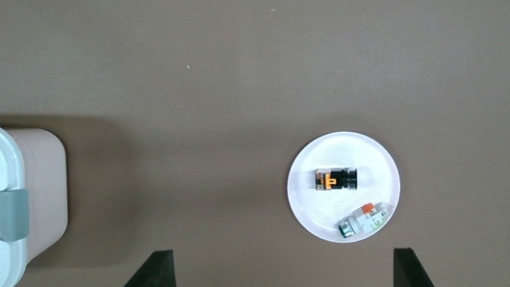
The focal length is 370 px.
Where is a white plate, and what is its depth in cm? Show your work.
Pixel: (319, 210)
Edge pixels: (288, 187), (399, 187)
Apparent size = 399 - 288 = 111 px
Physical size ≈ 18.5 cm
Depth = focal length * physical size / apparent size = 370 * 18.5 / 111 = 61.7 cm
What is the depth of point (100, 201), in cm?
63.1
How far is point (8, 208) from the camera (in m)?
0.47
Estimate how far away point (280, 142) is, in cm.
62.5
